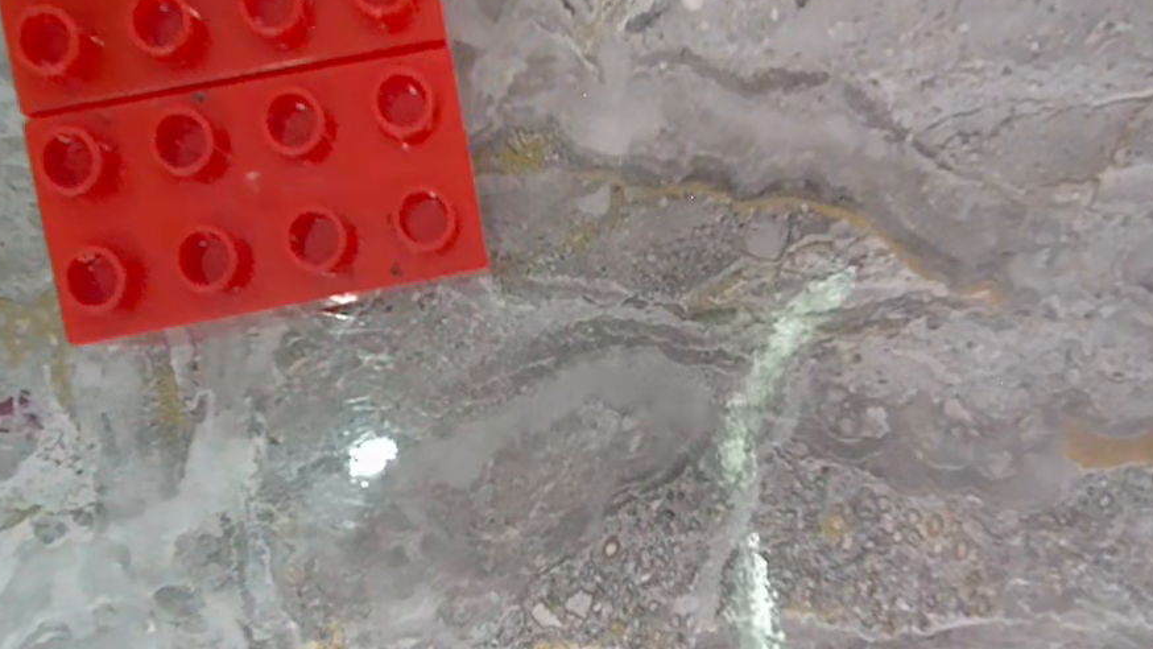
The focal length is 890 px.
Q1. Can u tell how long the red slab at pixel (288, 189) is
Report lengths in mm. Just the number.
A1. 63

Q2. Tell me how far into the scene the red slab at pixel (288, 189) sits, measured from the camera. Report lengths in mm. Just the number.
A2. 134

